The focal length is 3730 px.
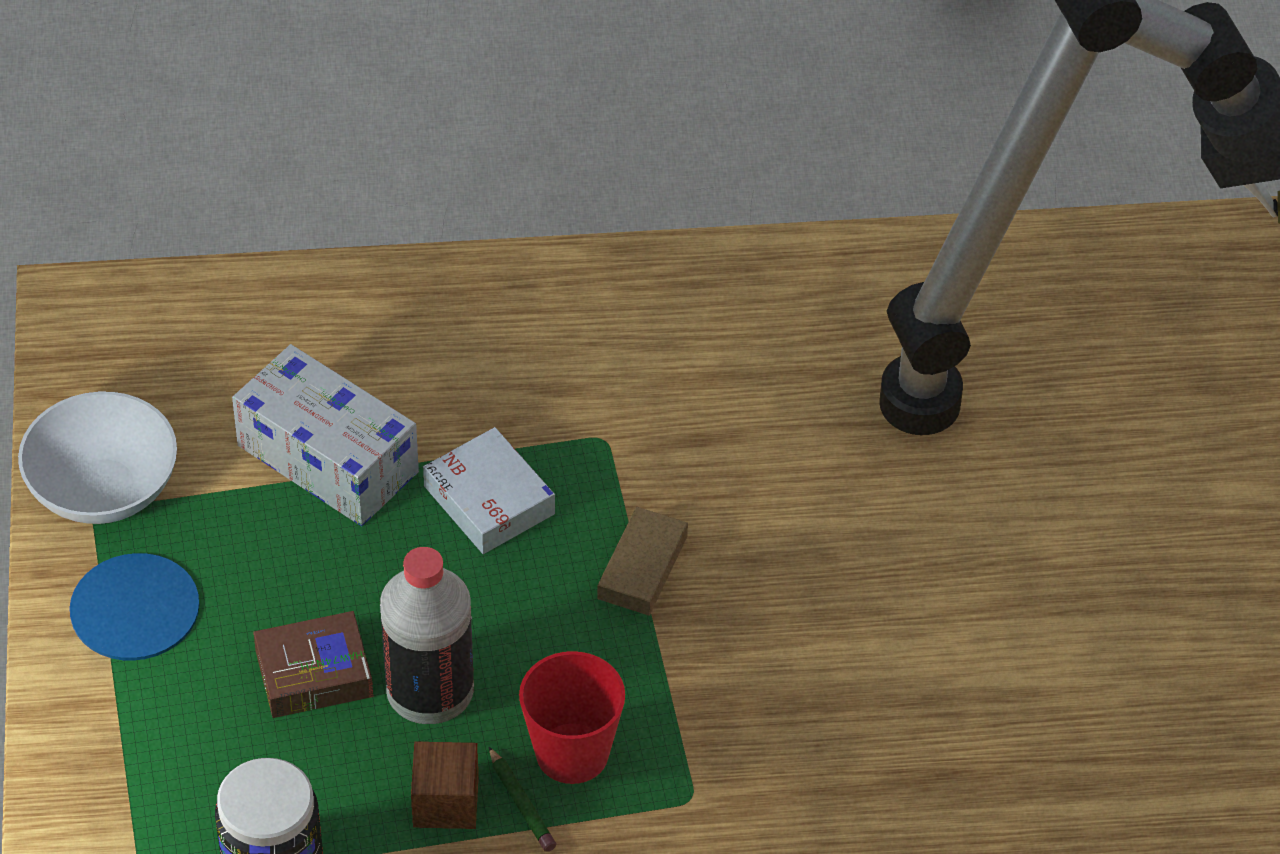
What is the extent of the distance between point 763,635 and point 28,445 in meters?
0.63

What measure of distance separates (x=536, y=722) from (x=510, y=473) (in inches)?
9.82

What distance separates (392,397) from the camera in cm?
316.7

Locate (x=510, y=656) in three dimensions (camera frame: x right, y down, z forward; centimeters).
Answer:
(-10.4, 18.5, 300.1)

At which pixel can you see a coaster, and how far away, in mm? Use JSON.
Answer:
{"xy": [134, 606], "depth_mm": 3022}

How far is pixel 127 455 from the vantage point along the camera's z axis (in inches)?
122.74

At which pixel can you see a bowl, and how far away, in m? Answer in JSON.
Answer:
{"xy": [98, 456], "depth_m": 3.117}

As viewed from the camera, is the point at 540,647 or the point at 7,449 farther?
the point at 7,449

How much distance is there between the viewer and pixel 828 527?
10.126 feet

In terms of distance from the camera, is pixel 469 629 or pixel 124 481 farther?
pixel 124 481

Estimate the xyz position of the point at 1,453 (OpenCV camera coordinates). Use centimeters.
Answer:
(-68.2, 2.8, 398.6)

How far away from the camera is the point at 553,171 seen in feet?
13.95

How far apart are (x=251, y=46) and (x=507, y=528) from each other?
1.45 meters

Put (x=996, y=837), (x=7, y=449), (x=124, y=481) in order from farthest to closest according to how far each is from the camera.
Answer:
(x=7, y=449) > (x=124, y=481) > (x=996, y=837)

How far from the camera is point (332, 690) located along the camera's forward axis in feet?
9.68

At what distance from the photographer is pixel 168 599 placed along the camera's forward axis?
3.03 m

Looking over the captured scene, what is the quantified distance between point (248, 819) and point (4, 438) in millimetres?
1304

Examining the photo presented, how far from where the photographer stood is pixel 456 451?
309.5cm

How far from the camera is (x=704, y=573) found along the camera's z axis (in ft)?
10.02
